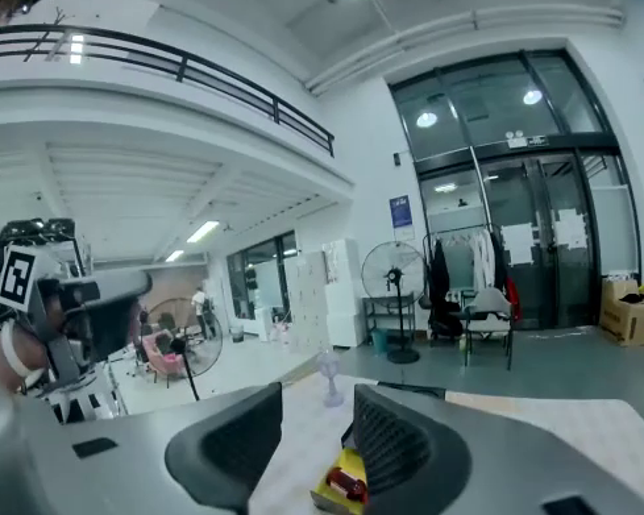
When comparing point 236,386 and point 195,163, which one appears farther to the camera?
point 236,386

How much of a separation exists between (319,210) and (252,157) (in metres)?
2.202

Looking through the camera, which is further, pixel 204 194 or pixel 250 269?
pixel 250 269

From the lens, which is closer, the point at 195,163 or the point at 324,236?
the point at 195,163

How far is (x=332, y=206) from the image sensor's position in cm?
379.0

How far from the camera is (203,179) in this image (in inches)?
97.32

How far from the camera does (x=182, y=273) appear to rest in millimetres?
5559

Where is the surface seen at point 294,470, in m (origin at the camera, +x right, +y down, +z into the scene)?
(-0.062, 0.483, 0.299)

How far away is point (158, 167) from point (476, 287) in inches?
166.18

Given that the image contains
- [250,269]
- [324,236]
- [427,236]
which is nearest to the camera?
[427,236]

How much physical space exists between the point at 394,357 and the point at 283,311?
334.0cm

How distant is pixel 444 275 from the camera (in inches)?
101.98

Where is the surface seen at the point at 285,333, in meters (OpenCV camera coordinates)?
(-0.836, 1.716, 4.220)

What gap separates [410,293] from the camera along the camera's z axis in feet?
9.276

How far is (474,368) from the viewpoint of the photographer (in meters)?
1.717

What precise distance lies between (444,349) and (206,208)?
444.8 cm

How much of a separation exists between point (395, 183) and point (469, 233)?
1.358 metres

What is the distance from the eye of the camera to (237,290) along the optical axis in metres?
5.686

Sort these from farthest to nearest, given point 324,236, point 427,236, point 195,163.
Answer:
1. point 324,236
2. point 427,236
3. point 195,163

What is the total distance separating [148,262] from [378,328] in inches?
253.79

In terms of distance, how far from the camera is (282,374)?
282.2 centimetres

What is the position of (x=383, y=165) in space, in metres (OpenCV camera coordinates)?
(1.029, -1.563, 3.200)

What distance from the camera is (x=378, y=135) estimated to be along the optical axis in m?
3.237
